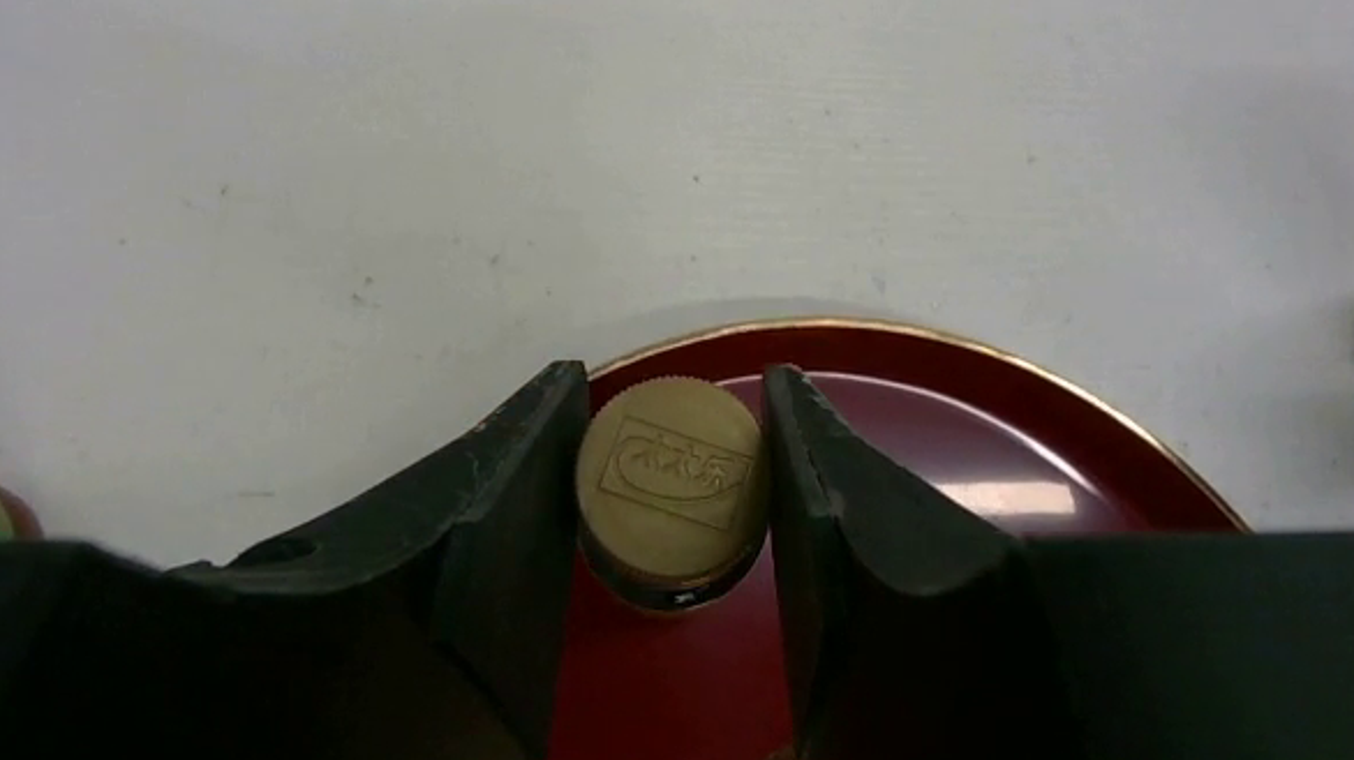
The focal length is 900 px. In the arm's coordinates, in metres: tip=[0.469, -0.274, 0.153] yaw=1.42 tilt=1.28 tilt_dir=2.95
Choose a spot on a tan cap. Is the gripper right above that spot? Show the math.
Tan cap: at (668, 470)
Spot straight below the gripper: (672, 385)
Gap right in the image ≈ -0.002 m
Gap up in the image ≈ -0.018 m
Image right, in the arm's axes = (cos(yaw), sin(yaw)) = (cos(1.42), sin(1.42)) = (0.150, 0.989)
Image up, in the arm's axes = (-sin(yaw), cos(yaw)) = (-0.989, 0.150)
Move = gap right × image right + gap up × image up = -0.002 × (0.150, 0.989) + (-0.018) × (-0.989, 0.150) = (0.018, -0.005) m
Goal = tip + move = (0.469, -0.274) + (0.018, -0.005) = (0.487, -0.279) m
Distance to move = √(0.018² + (-0.005)²) = 0.019 m
Lined up (within 0.02 m)? 0.019 < 0.02, so yes
